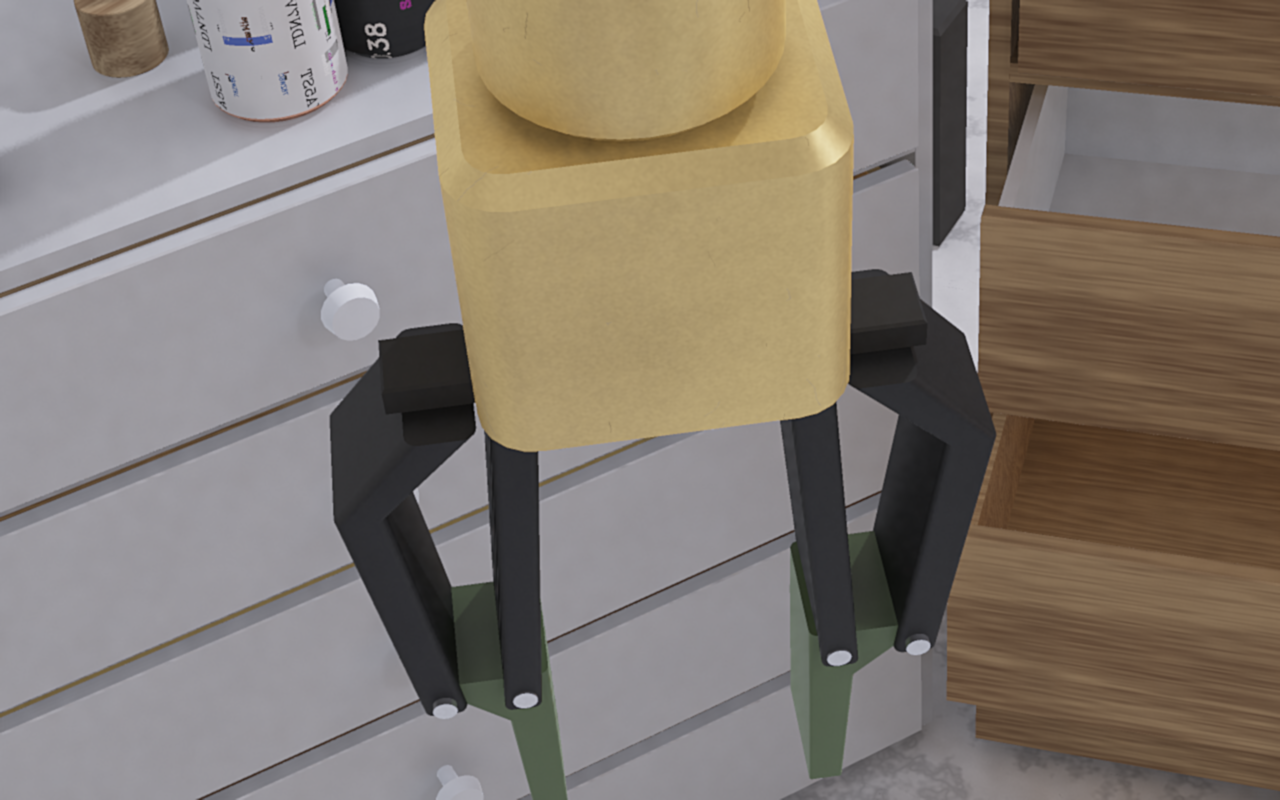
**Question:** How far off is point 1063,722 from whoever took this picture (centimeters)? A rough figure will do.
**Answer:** about 146 centimeters

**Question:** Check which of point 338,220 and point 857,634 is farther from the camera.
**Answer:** point 338,220

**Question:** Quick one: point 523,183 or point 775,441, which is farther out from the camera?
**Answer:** point 775,441

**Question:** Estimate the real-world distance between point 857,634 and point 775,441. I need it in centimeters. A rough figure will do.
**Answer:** about 86 centimeters

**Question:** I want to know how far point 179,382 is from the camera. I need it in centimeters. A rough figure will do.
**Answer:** about 105 centimeters

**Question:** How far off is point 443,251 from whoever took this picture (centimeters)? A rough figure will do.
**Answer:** about 108 centimeters

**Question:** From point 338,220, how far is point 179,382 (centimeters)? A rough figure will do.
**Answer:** about 11 centimeters

